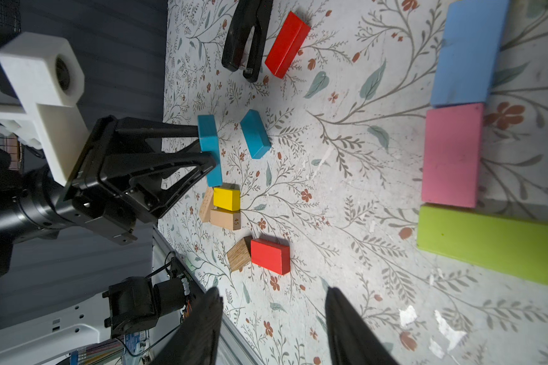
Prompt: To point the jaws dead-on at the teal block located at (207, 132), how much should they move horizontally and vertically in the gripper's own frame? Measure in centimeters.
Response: 5.7 to the left, 4.1 up

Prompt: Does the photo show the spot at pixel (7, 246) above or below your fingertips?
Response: Above

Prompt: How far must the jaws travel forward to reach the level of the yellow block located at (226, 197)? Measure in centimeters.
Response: 22.7

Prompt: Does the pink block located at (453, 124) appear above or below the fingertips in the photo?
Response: Above

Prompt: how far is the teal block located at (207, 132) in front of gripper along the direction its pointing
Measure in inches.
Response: 4.3

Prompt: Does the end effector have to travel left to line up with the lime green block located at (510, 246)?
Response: No

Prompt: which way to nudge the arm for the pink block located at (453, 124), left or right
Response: right

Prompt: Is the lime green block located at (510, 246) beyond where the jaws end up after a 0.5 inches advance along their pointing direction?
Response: Yes

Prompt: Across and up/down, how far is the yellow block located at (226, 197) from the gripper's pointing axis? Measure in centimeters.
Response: 8.0 to the left, 9.0 down

